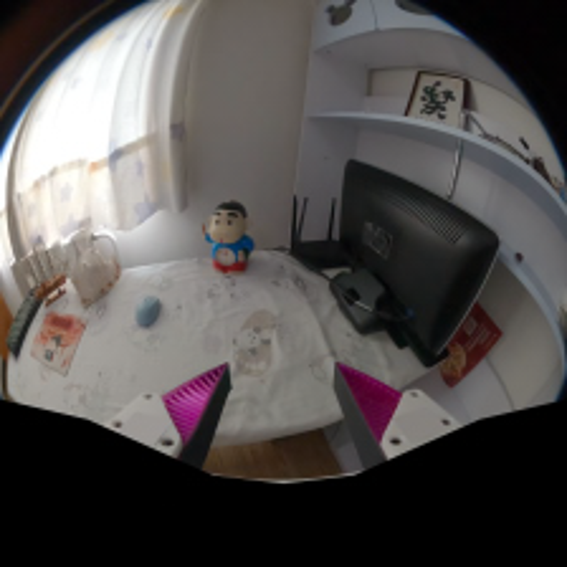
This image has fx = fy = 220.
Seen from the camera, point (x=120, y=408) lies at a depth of 0.295 m.
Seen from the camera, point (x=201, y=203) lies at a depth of 0.838 m.
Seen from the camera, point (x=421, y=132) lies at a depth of 0.362 m.
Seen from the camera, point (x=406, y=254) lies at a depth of 0.428 m.
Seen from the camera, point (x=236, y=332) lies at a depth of 0.518 m.
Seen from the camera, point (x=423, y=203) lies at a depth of 0.356 m.
